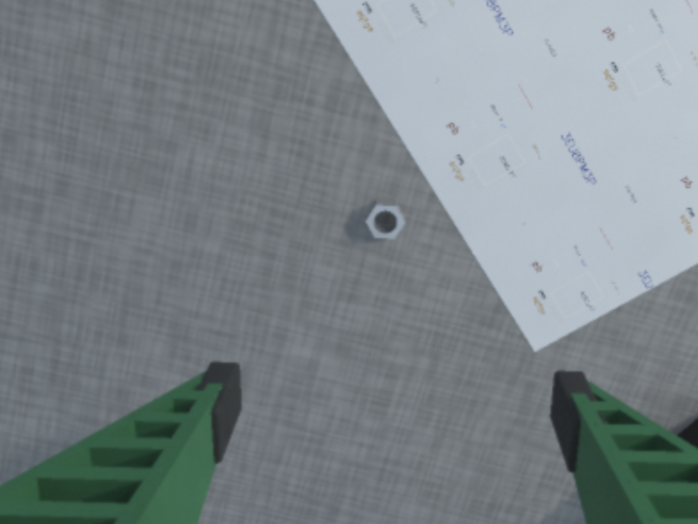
- the nut located at [377, 228] distance to camera: 27.4 cm.
- the spot at [9, 260] distance to camera: 29.1 cm.
- the spot at [52, 167] distance to camera: 27.7 cm.
- the spot at [350, 469] distance to camera: 31.8 cm.
- the spot at [441, 354] distance to camera: 29.7 cm.
- the spot at [118, 71] distance to camera: 26.3 cm.
- the spot at [309, 158] depth (from camera): 27.0 cm.
